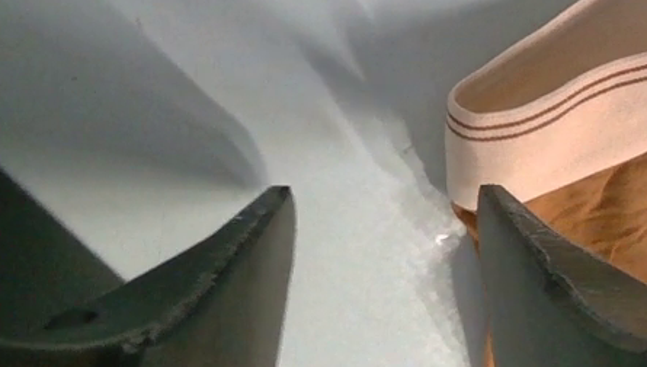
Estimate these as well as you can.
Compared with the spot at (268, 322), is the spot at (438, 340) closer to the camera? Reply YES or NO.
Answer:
NO
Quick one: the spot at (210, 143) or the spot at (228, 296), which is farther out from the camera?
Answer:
spot at (210, 143)
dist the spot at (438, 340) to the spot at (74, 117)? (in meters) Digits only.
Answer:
0.127
